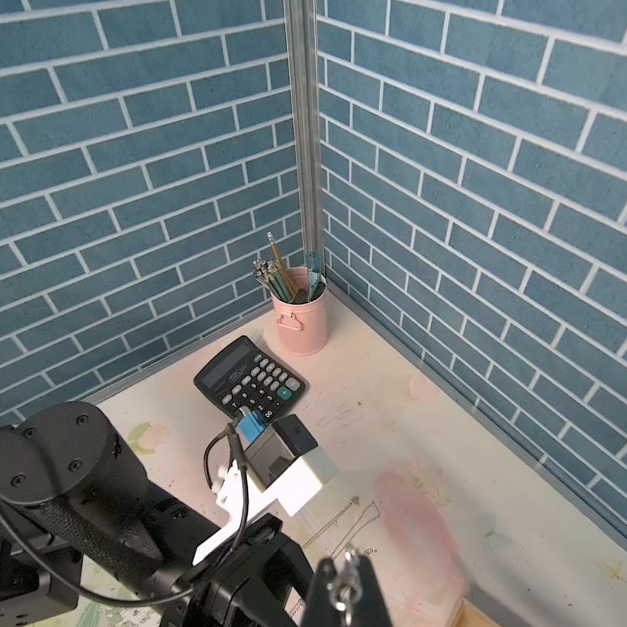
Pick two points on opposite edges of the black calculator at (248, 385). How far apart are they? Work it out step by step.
Real size ≈ 11.4 cm
Endpoints: (226, 413), (271, 358)
Size in pixels = sqrt((271 - 226)^2 + (413 - 358)^2) = 71 px
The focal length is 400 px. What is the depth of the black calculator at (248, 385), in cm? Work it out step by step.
Depth = focal length * real size / size in pixels = 400 * 11.4 / 71 = 64.2 cm
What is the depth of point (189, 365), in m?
0.71
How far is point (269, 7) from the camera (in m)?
0.56
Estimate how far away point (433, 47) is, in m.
0.45
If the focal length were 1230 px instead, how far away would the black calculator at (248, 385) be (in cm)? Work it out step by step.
Depth = focal length * real size / size in pixels = 1230 * 11.4 / 71 = 197.5 cm
